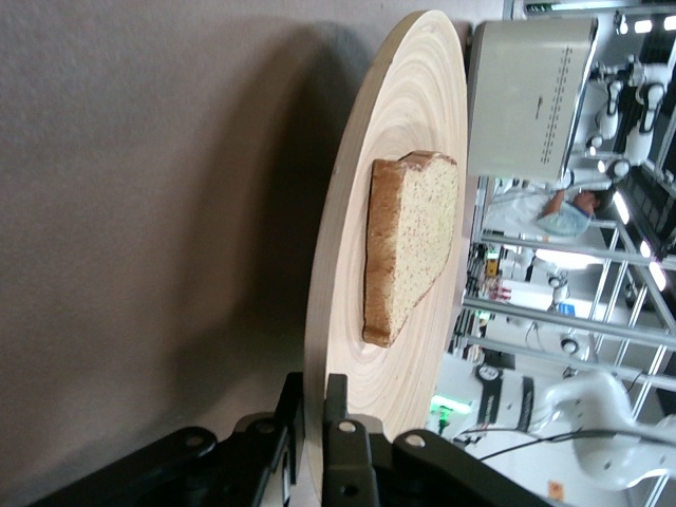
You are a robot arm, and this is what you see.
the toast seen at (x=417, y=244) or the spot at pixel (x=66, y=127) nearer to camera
spot at pixel (x=66, y=127)
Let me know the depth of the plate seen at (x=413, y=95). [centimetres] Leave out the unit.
23.2
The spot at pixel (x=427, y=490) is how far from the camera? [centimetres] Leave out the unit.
10.5
